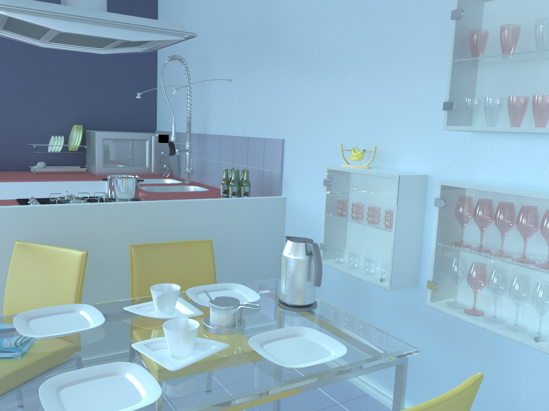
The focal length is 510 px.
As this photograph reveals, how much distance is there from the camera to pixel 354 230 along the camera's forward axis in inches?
83.4

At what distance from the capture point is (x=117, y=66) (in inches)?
172

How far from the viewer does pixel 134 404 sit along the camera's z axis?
3.42 ft

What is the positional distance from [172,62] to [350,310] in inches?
110

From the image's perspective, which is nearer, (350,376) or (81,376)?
(81,376)

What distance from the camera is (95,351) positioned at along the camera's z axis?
1.29 metres

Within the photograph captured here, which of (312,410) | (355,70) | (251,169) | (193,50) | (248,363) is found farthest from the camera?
(193,50)

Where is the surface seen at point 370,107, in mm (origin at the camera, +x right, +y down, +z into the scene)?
(423, -433, 2240)

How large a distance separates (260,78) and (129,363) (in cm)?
217

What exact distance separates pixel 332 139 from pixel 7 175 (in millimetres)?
2600

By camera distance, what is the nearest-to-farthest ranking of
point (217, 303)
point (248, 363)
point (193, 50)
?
point (248, 363)
point (217, 303)
point (193, 50)

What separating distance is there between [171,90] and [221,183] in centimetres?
171

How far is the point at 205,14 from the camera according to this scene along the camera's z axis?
3649mm

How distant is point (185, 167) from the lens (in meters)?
3.69

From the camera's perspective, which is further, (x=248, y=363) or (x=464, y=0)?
(x=464, y=0)

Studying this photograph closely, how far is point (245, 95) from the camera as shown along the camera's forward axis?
319 centimetres

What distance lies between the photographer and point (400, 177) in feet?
6.23

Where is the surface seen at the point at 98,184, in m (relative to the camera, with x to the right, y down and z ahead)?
(-1.34, -0.16, 3.85)

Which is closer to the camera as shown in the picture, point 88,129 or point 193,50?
point 193,50

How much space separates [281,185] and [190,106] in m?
1.45

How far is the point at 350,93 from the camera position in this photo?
7.71 feet

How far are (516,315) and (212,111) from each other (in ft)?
8.58

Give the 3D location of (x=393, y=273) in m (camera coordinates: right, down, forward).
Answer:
(0.46, 0.26, 1.95)
